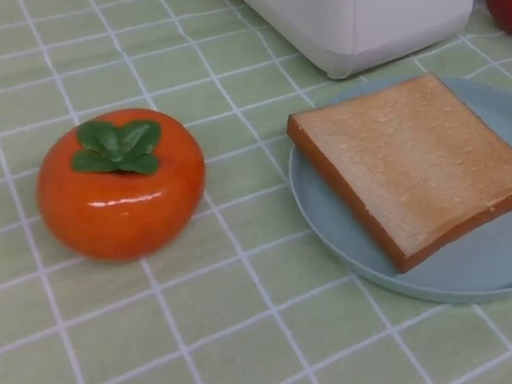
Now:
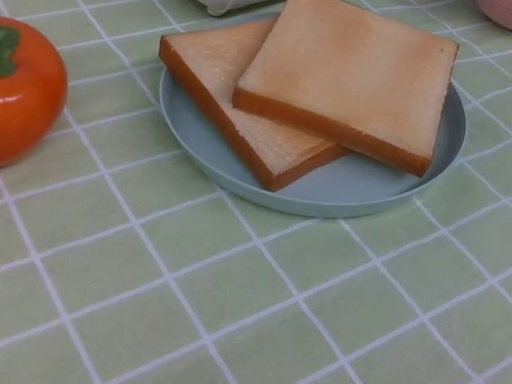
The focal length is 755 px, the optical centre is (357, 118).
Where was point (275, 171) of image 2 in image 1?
[407, 252]
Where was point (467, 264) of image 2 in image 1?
out of view
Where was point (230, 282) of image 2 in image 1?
[367, 376]
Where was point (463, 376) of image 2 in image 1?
out of view
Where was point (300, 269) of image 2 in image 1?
[436, 361]
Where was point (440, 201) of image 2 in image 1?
out of view
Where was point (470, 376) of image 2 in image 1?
out of view
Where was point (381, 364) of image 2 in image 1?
out of view
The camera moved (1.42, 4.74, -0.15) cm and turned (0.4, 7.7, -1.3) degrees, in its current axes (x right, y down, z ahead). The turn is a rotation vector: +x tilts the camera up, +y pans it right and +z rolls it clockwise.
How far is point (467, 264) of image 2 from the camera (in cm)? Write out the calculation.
In image 1: out of view, so can't triangulate
Depth ≈ 39.9 cm
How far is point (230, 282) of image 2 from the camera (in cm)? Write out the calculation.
In image 1: (367, 376)
Lens distortion: small
Corrected for the turn = (367, 376) rotated by (-0.4, -7.7, 1.3) degrees = (259, 383)
Parallax in y = 383 - 282 = 101 px
Pixels from centre = 383 - 118 = 265 px
Depth = (focal length · move down - pixels from centre · move ahead) / parallax = (755 · 4.74 - 265 · (-0.15)) / 101 = (3578.7 - (-39.75)) / 101 = 3618.45 / 101 = 35.8 cm
